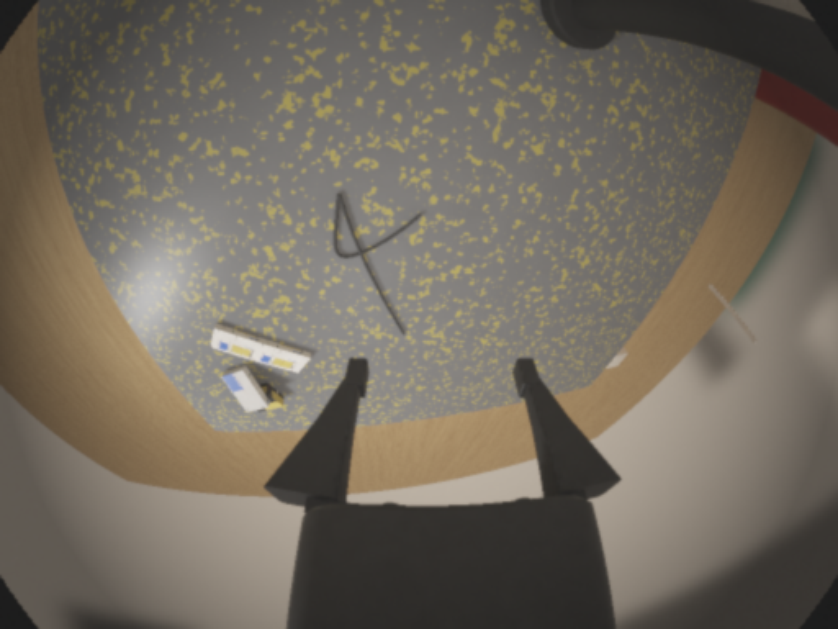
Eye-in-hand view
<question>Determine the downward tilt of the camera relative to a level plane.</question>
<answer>43°</answer>
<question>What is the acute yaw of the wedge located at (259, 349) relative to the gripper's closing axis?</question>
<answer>37°</answer>
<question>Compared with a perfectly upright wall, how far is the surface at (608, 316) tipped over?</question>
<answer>90°</answer>
